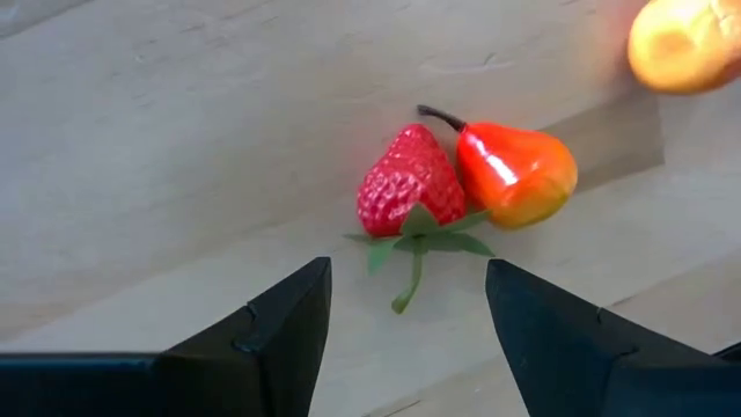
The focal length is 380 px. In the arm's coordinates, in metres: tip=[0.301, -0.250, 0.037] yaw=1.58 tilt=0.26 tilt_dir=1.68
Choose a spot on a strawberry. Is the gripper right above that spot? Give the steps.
Strawberry: pixel (403, 184)
Where the gripper would land: (387, 248)
Error right in the picture ≈ -0.003 m
Error up in the picture ≈ 0.029 m
Picture right, in the arm's axes = (cos(yaw), sin(yaw)) = (cos(1.58), sin(1.58)) = (-0.009, 1.000)
Picture up, in the arm's axes = (-sin(yaw), cos(yaw)) = (-1.000, -0.009)
Move = error right · picture right + error up · picture up = -0.003 · (-0.009, 1.000) + 0.029 · (-1.000, -0.009) = (-0.029, -0.003) m
Goal = tip + move = (0.301, -0.250) + (-0.029, -0.003) = (0.272, -0.253) m
Distance to move = √((-0.029)² + (-0.003)²) = 0.029 m
Lined up (within 0.02 m)? 0.029 ≥ 0.02, so no
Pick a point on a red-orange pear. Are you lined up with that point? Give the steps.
Red-orange pear: pixel (518, 174)
Where the gripper would land: (387, 248)
Error right in the picture ≈ 0.029 m
Error up in the picture ≈ 0.030 m
Picture right, in the arm's axes = (cos(yaw), sin(yaw)) = (cos(1.58), sin(1.58)) = (-0.009, 1.000)
Picture up, in the arm's axes = (-sin(yaw), cos(yaw)) = (-1.000, -0.009)
Move = error right · picture right + error up · picture up = 0.029 · (-0.009, 1.000) + 0.030 · (-1.000, -0.009) = (-0.030, 0.029) m
Goal = tip + move = (0.301, -0.250) + (-0.030, 0.029) = (0.271, -0.221) m
Distance to move = √((-0.030)² + 0.029²) = 0.042 m
Lined up (within 0.02 m)? 0.042 ≥ 0.02, so no
